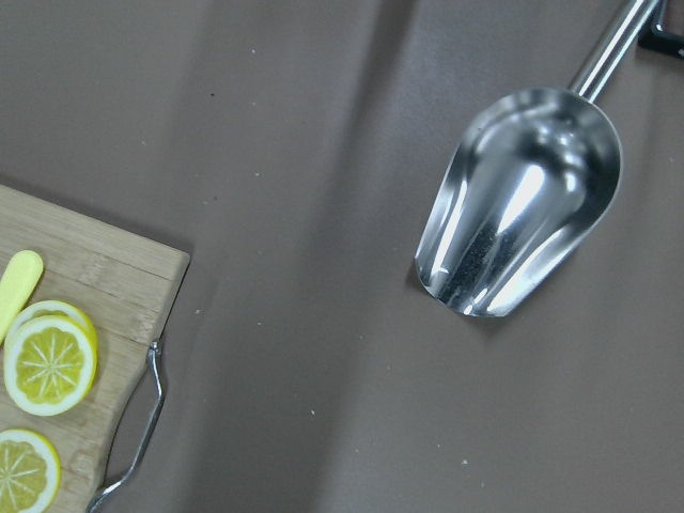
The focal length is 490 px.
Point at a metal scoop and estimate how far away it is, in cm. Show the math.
Location: (530, 182)
Opposite edges: (475, 117), (616, 184)
Span in the image = √((616 − 475)² + (184 − 117)²) = 156 px
True span ≈ 9.3 cm
Depth = focal length × true span / span in the image = 490 × 9.3 / 156 = 29.2 cm
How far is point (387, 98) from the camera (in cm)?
35.2
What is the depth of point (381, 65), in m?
0.355
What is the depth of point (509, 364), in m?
0.327
